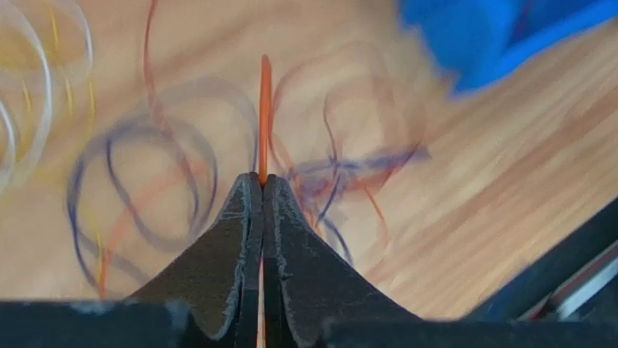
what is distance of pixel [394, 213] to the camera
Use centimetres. 45.5 centimetres.
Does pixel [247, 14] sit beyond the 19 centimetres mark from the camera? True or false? True.
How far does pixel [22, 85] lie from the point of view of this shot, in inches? 15.0 inches.
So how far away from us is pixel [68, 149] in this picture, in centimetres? 39.0 centimetres.
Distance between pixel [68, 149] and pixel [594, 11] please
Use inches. 14.9 inches.
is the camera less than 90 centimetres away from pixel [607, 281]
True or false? True.
